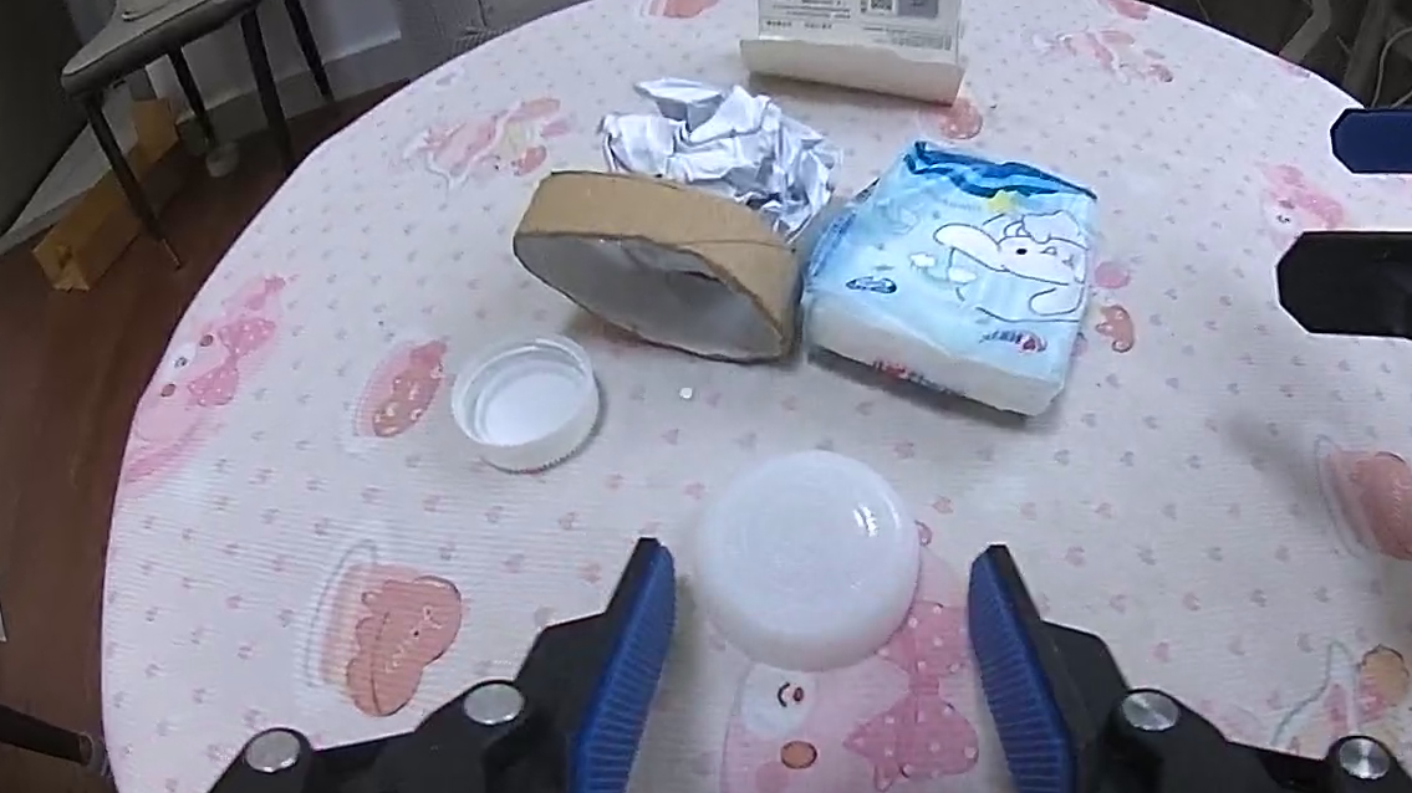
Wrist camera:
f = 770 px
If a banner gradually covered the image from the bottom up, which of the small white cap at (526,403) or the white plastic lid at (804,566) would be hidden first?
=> the white plastic lid
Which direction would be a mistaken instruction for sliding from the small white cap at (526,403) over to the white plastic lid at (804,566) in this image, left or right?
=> left
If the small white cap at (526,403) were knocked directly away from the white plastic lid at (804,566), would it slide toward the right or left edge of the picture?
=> left
